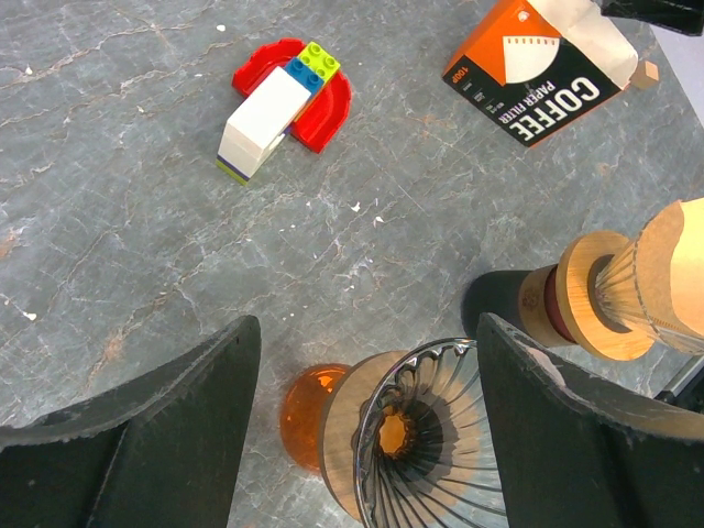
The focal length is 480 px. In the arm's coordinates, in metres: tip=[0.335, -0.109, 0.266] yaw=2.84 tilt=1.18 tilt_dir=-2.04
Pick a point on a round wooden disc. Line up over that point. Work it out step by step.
Round wooden disc: pixel (360, 382)
Where the gripper would land: (248, 367)
Offset right in the image ≈ 0.042 m
Offset up in the image ≈ -0.015 m
Image right, in the arm's axes = (cos(yaw), sin(yaw)) = (cos(2.84), sin(2.84)) = (-0.955, 0.297)
Image up, in the arm's axes = (-sin(yaw), cos(yaw)) = (-0.297, -0.955)
Move = offset right · image right + offset up · image up = 0.042 · (-0.955, 0.297) + (-0.015) · (-0.297, -0.955) = (-0.036, 0.027) m
New position = tip + move = (0.335, -0.109) + (-0.036, 0.027) = (0.299, -0.082) m
Distance to move = √((-0.036)² + 0.027²) = 0.045 m
Lined up before the move (within 0.02 m)? 0.045 ≥ 0.02, so no
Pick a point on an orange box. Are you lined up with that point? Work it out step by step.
Orange box: pixel (545, 59)
Where the gripper would land: (248, 367)
Offset right in the image ≈ 0.246 m
Offset up in the image ≈ 0.284 m
Image right, in the arm's axes = (cos(yaw), sin(yaw)) = (cos(2.84), sin(2.84)) = (-0.955, 0.297)
Image up, in the arm's axes = (-sin(yaw), cos(yaw)) = (-0.297, -0.955)
Move = offset right · image right + offset up · image up = 0.246 · (-0.955, 0.297) + 0.284 · (-0.297, -0.955) = (-0.319, -0.198) m
New position = tip + move = (0.335, -0.109) + (-0.319, -0.198) = (0.016, -0.307) m
Distance to move = √((-0.319)² + (-0.198)²) = 0.375 m
Lined up (within 0.02 m)? 0.375 ≥ 0.02, so no
